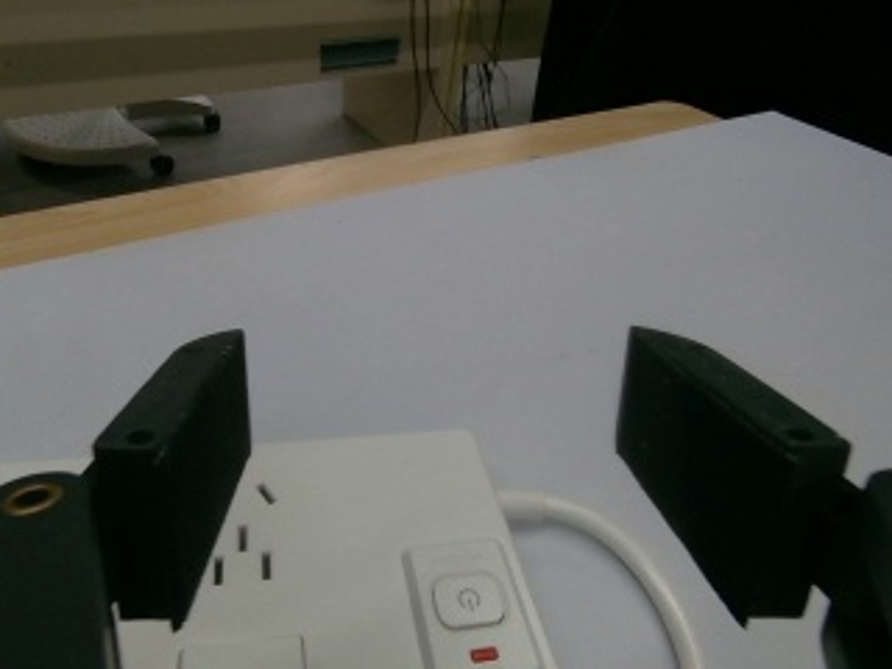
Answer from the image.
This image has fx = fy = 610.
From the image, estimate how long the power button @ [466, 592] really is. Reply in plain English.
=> My estimate is 1.8 cm.
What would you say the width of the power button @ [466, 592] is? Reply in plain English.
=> My estimate is 1.2 cm.
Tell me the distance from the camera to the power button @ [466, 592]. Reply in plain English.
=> It's 16.0 cm away.
